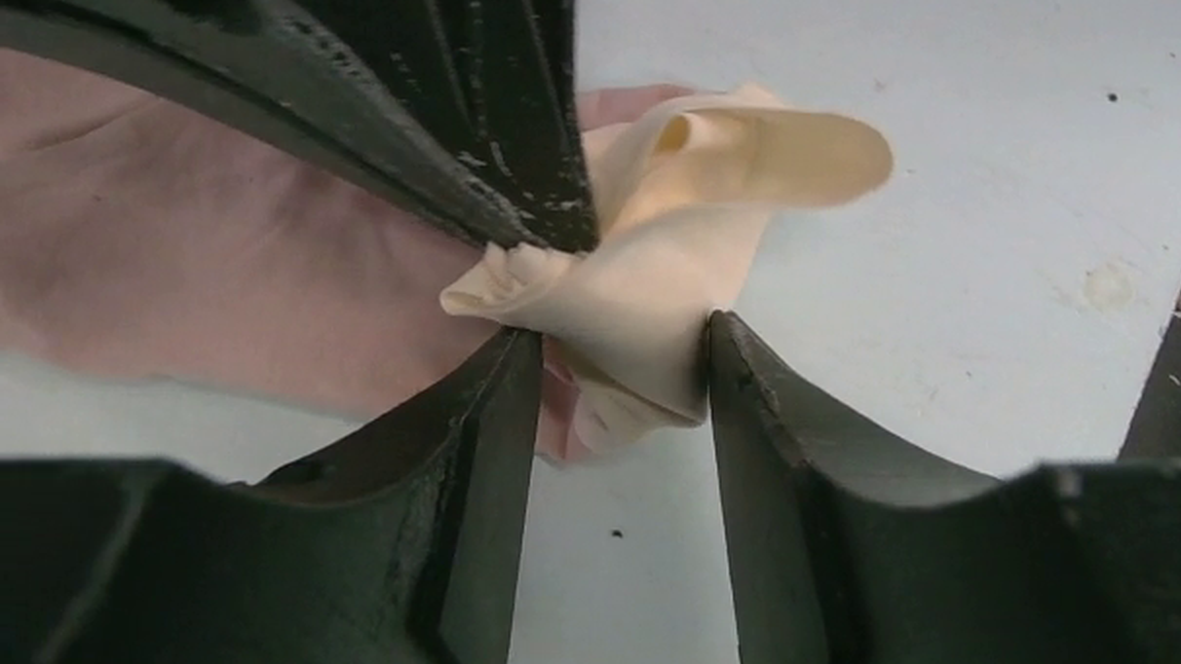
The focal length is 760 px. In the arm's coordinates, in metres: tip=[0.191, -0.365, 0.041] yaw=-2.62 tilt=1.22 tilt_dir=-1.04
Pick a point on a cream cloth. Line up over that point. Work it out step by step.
Cream cloth: pixel (690, 180)
Where the gripper would land: (620, 334)
Gap right in the picture ≈ 0.014 m
Gap up in the picture ≈ 0.027 m
Picture right, in the arm's axes = (cos(yaw), sin(yaw)) = (cos(-2.62), sin(-2.62)) = (-0.867, -0.498)
Picture up, in the arm's axes = (-sin(yaw), cos(yaw)) = (0.498, -0.867)
Move = gap right × picture right + gap up × picture up = 0.014 × (-0.867, -0.498) + 0.027 × (0.498, -0.867) = (0.001, -0.030) m
Goal = tip + move = (0.191, -0.365) + (0.001, -0.030) = (0.192, -0.395) m
Distance to move = √(0.001² + (-0.030)²) = 0.030 m
Lined up already (within 0.02 m)? 0.030 ≥ 0.02, so no
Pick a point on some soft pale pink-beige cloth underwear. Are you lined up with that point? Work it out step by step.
Soft pale pink-beige cloth underwear: pixel (170, 248)
Where the gripper would land: (620, 334)
Gap right in the picture ≈ -0.104 m
Gap up in the picture ≈ 0.025 m
Picture right, in the arm's axes = (cos(yaw), sin(yaw)) = (cos(-2.62), sin(-2.62)) = (-0.867, -0.498)
Picture up, in the arm's axes = (-sin(yaw), cos(yaw)) = (0.498, -0.867)
Move = gap right × picture right + gap up × picture up = -0.104 × (-0.867, -0.498) + 0.025 × (0.498, -0.867) = (0.103, 0.030) m
Goal = tip + move = (0.191, -0.365) + (0.103, 0.030) = (0.294, -0.335) m
Distance to move = √(0.103² + 0.030²) = 0.107 m
Lined up (within 0.02 m)? 0.107 ≥ 0.02, so no
